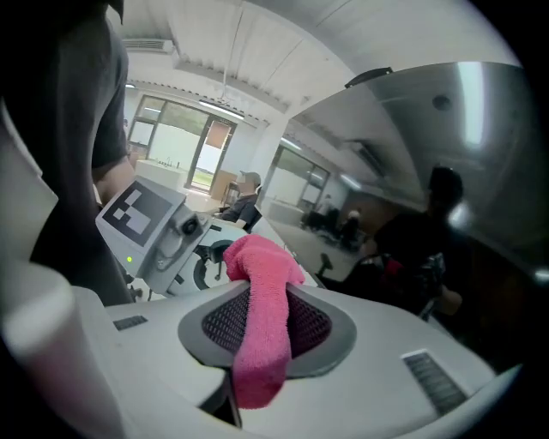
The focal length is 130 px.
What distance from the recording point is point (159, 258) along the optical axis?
0.098 m

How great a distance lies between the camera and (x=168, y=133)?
2.633 m

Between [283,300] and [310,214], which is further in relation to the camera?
[310,214]

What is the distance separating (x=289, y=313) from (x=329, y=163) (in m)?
0.433

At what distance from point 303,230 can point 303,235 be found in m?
0.018

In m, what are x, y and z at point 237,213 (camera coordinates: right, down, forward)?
(-0.351, -0.045, 1.311)

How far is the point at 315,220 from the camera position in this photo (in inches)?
15.28

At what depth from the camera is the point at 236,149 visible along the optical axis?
3309mm

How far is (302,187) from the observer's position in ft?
1.608

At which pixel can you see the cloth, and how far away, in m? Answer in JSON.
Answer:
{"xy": [262, 326], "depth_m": 0.070}

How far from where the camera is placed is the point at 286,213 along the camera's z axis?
542mm

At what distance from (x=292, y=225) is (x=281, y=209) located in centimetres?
12.1

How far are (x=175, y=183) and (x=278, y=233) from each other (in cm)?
386.3

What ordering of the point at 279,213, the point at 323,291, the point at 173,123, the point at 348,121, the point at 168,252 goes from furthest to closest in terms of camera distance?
the point at 173,123
the point at 279,213
the point at 348,121
the point at 168,252
the point at 323,291

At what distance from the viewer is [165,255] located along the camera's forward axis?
101 millimetres

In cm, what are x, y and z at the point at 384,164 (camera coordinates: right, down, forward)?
(25.9, -12.2, 22.6)

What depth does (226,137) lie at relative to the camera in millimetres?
3150

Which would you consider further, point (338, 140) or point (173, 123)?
point (173, 123)
